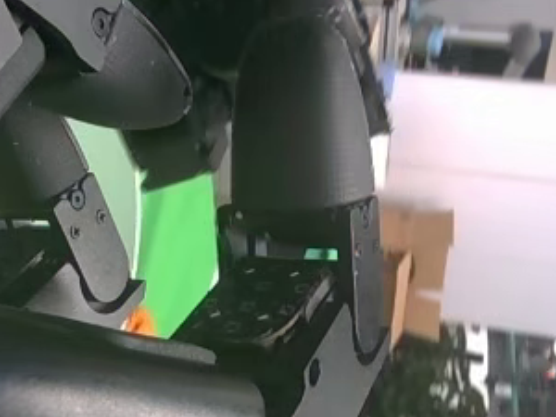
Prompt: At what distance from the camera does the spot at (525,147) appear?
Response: 7.4 ft

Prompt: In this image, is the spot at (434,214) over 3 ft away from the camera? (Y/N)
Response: Y

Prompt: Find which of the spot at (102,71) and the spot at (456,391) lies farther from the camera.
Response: the spot at (456,391)

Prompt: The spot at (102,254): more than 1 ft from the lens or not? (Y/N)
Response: N

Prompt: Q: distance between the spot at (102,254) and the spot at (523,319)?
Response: 8.7 ft

